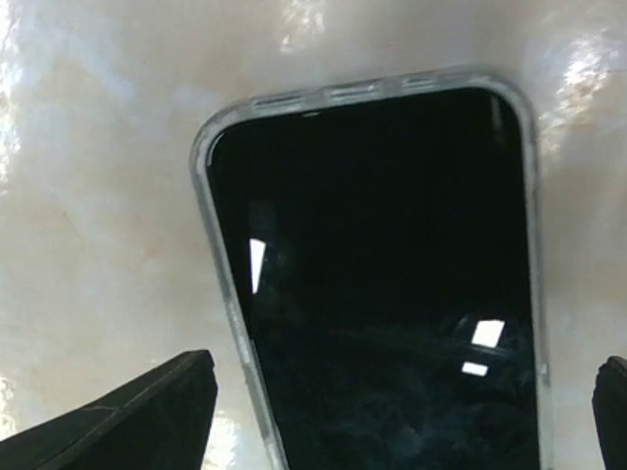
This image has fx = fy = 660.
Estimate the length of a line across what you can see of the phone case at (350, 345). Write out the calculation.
Real size: about 7.7 cm
Edge pixels: (240, 360), (544, 320)
Size in pixels = sqrt((544 - 240)^2 + (360 - 320)^2) = 307 px
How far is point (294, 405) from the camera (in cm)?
16.9
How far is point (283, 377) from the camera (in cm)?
16.5
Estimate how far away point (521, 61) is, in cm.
14.4
